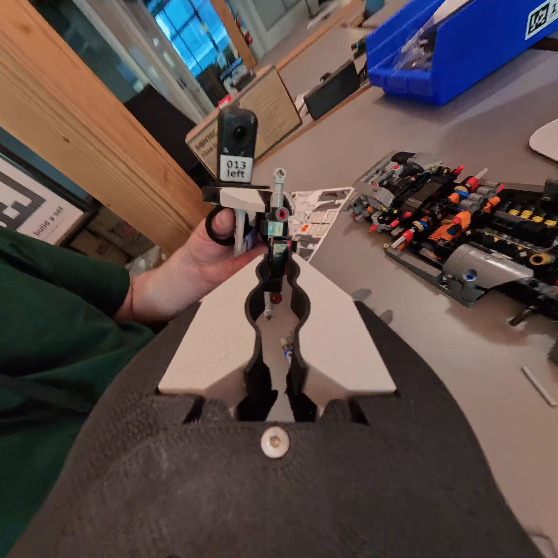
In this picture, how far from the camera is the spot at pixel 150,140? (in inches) 25.9 in
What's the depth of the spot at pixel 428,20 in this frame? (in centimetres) 43.7 cm
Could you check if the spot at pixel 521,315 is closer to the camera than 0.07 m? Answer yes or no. no
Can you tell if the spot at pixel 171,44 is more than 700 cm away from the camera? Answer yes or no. no
